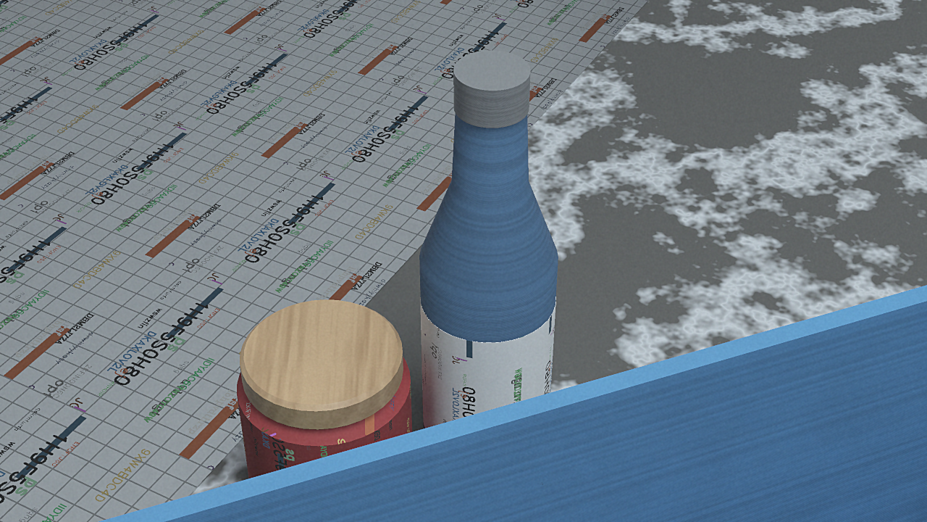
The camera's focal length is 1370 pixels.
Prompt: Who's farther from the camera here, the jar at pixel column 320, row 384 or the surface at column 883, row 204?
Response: The surface at column 883, row 204.

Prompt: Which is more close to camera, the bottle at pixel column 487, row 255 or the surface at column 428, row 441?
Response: The surface at column 428, row 441.

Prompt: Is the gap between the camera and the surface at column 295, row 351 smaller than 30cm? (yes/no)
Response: No.

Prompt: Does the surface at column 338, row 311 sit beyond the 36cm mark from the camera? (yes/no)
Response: Yes.

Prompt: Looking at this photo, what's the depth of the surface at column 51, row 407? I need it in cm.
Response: Around 186.5cm.

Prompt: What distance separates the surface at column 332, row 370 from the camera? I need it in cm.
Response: Around 59.7cm.

